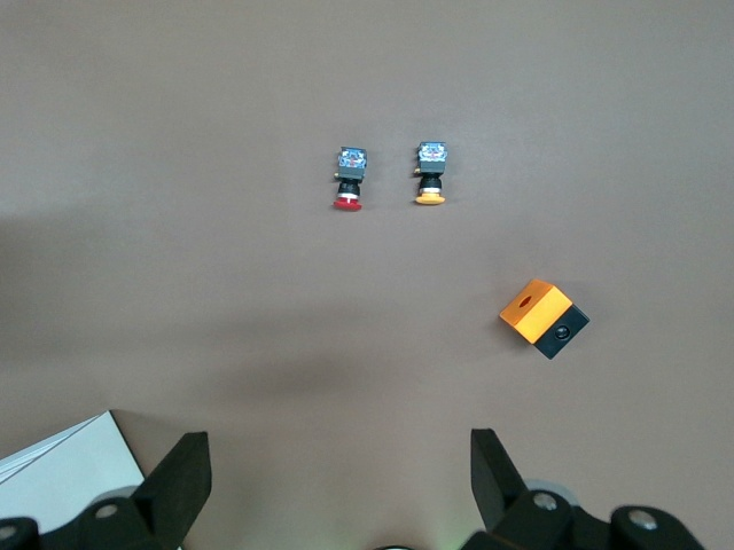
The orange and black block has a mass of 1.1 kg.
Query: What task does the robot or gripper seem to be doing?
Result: Picking up small parts
Query: what depth is the surface at (454, 473) at
In mm, please.
Result: 658 mm
Query: I want to know how far the surface at (101, 230) is from the spot at (57, 470). In mm, please.
Result: 312 mm
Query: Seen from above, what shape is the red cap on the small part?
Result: Round
Query: At what distance from the camera does the surface at (487, 238) appear? In mm, please.
Result: 612 mm
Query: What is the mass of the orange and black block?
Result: The orange and black block has a mass of 1.1 kg.
Query: Does the surface at (101, 230) or the spot at (57, 470) sit farther from the camera?
Result: the surface at (101, 230)
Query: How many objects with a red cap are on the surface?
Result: One
